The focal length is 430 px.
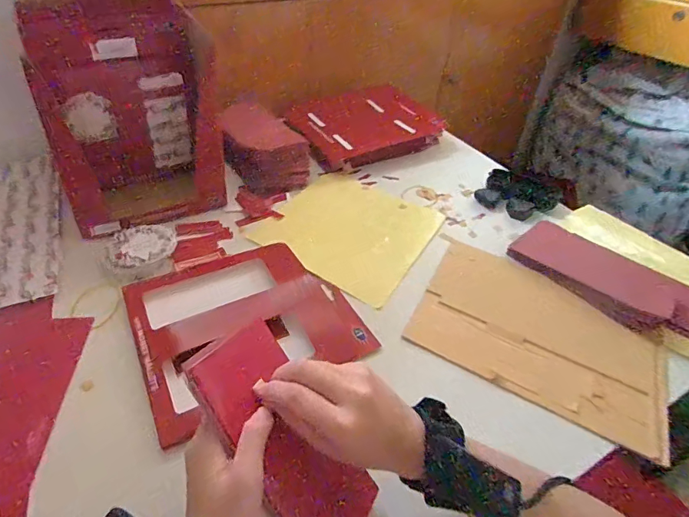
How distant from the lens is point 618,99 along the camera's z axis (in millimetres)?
1236

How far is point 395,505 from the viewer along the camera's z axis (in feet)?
1.251

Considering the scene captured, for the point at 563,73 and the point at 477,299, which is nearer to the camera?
the point at 477,299

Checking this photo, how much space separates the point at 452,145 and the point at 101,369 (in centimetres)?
69.5

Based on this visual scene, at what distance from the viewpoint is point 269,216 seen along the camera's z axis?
62.7 cm

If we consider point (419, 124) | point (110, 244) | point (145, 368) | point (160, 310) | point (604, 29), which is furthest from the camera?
point (604, 29)

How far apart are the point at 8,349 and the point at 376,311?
390mm

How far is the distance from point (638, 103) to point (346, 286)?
3.769 feet

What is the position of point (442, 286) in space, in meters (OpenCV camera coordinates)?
(0.121, 0.034, 0.552)

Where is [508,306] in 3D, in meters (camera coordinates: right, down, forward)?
(0.199, 0.056, 0.543)

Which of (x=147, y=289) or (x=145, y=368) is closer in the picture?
(x=145, y=368)

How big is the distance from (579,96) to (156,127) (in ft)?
4.130

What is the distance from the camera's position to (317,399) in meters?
0.295

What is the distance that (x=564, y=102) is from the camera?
4.411 ft

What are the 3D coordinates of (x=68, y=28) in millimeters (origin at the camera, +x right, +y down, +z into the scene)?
(-349, -290, 496)

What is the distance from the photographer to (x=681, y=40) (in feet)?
3.643

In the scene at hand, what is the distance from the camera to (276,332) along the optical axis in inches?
18.77

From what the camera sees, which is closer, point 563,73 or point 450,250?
point 450,250

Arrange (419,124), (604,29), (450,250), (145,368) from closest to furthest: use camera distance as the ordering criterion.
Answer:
(145,368)
(450,250)
(419,124)
(604,29)

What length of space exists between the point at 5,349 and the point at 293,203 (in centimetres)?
39.7

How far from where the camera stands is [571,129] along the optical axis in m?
1.360

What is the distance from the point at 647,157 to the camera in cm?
127.5

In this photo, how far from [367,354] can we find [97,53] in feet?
1.679
